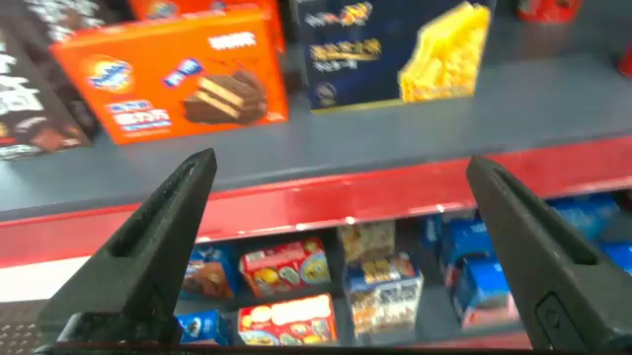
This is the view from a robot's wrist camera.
**Question:** Along the camera axes (x forward, y left, z up), how far is the red edge strip from the camera in each direction? Give signed values in centimeters.
**Answer:** (26.0, -21.6, 0.9)

